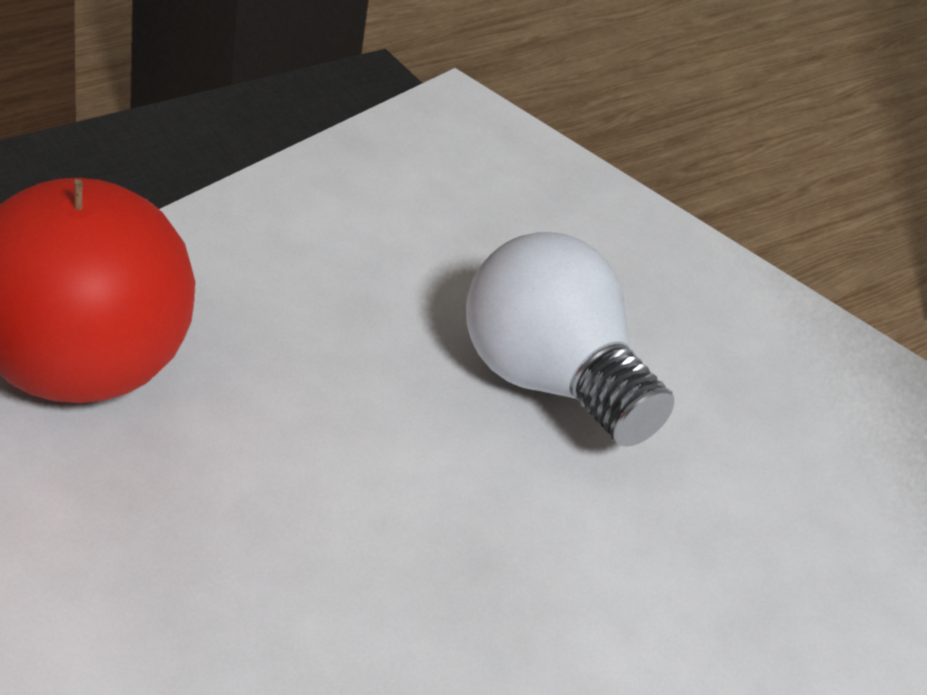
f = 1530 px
What is the Euclidean distance between the bulb at (x=565, y=332) and the spot at pixel (x=145, y=245)?
~142mm
Tell me how far into the scene the bulb at (x=565, y=332) sits, measured from the camera.
~517mm
Please tell me whether the spot at pixel (x=396, y=28) or the spot at pixel (x=93, y=225) is farther from the camera.
the spot at pixel (x=396, y=28)
Depth to the spot at pixel (x=512, y=301), please.
~521mm
Say the depth of the spot at pixel (x=123, y=390).
~498mm
Could you estimate how far the spot at pixel (x=81, y=264) is from the camera?
~471mm
